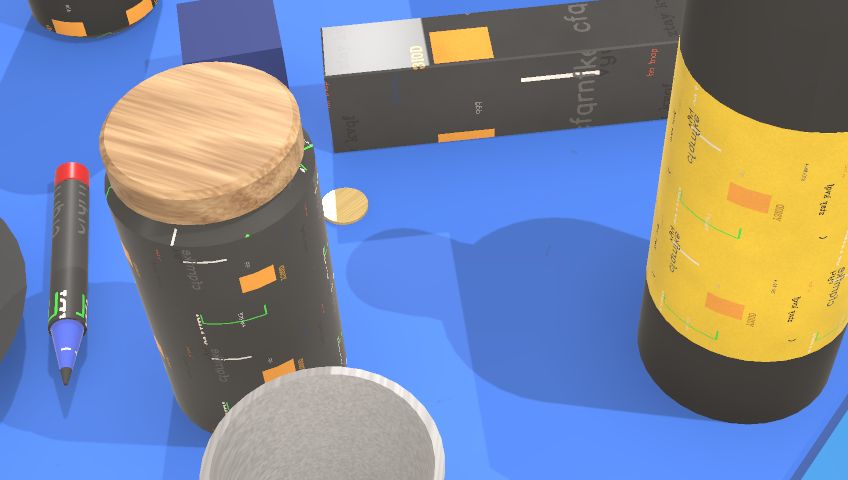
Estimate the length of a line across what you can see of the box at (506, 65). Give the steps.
Actual size: about 5.7 cm
Opposite edges: (501, 10), (513, 134)
Size in pixels = sqrt((513 - 501)^2 + (134 - 10)^2) = 125 px
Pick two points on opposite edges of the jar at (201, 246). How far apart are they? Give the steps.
Actual size: about 6.6 cm
Opposite edges: (132, 271), (322, 205)
Size in pixels = sqrt((322 - 132)^2 + (271 - 205)^2) = 201 px
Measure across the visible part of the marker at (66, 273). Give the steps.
Actual size: about 1.5 cm
Opposite edges: (50, 273), (87, 274)
Size in pixels = sqrt((87 - 50)^2 + (274 - 273)^2) = 37 px
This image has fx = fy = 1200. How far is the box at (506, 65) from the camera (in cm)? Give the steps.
Depth = focal length * actual size / size in pixels = 1200 * 5.7 / 125 = 54.7 cm
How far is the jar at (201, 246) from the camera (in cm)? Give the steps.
Depth = focal length * actual size / size in pixels = 1200 * 6.6 / 201 = 39.4 cm
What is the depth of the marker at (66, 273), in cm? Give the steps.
Depth = focal length * actual size / size in pixels = 1200 * 1.5 / 37 = 48.6 cm
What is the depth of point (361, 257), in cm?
51.9
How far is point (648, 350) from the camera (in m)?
0.464
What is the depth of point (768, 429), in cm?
45.2
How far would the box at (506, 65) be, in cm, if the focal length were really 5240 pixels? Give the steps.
Depth = focal length * actual size / size in pixels = 5240 * 5.7 / 125 = 238.9 cm
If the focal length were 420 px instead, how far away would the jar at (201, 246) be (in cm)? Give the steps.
Depth = focal length * actual size / size in pixels = 420 * 6.6 / 201 = 13.8 cm
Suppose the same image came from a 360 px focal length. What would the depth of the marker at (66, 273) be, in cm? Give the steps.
Depth = focal length * actual size / size in pixels = 360 * 1.5 / 37 = 14.6 cm
